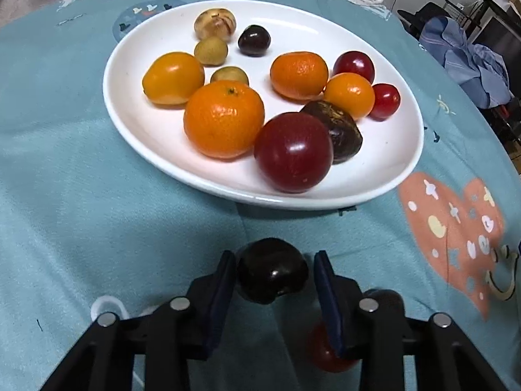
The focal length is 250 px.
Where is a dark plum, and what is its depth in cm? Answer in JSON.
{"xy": [272, 271], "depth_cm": 10.2}
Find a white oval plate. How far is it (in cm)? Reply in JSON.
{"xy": [393, 162], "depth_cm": 15.9}
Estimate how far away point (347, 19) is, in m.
0.319
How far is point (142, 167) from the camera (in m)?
0.135
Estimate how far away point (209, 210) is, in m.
0.133
